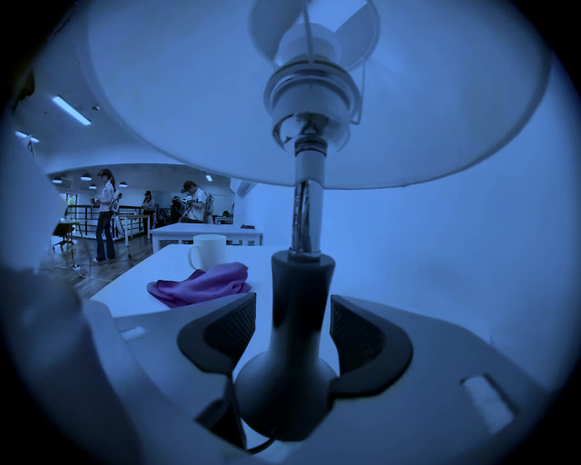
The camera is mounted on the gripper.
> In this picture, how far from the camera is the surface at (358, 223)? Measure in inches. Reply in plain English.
Roughly 12.9 inches from the viewpoint.
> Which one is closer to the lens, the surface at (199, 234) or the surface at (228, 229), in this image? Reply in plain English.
Should be the surface at (199, 234).
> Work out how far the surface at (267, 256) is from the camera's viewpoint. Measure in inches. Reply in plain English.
19.9 inches from the camera.
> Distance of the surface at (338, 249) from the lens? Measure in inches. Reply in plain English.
The surface at (338, 249) sits about 15.3 inches away.
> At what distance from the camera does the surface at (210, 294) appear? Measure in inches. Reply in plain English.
Estimated at 6.9 inches.
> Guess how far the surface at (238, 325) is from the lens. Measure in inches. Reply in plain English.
Its depth is about 2.7 inches.
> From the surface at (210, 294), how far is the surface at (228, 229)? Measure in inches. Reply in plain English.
Close to 49.0 inches.
